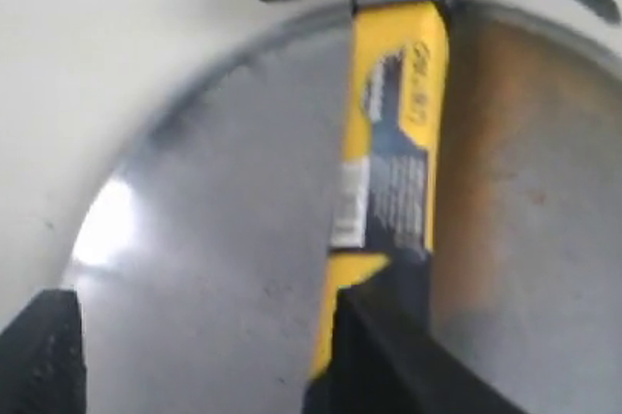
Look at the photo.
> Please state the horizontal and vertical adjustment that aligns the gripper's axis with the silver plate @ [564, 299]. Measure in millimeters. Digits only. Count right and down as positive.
[+90, +33]
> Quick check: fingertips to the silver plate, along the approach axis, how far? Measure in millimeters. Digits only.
63
